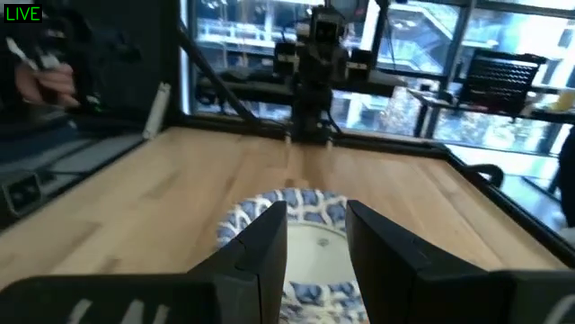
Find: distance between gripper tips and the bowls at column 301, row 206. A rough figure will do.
Around 26 centimetres.
